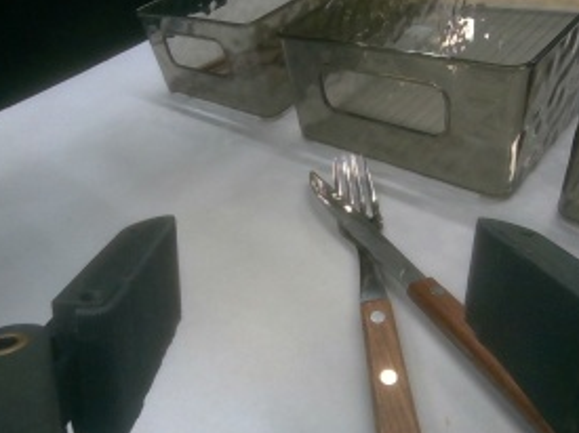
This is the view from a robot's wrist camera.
As the crow flies, the point at (x=361, y=249) to the fork at (x=371, y=278) is 2.4 cm.
Measured from the camera, the closer of the point at (x=89, y=120) and the fork at (x=371, y=278) is the fork at (x=371, y=278).
The point at (x=447, y=70) appears at a camera distance of 21.5 cm.
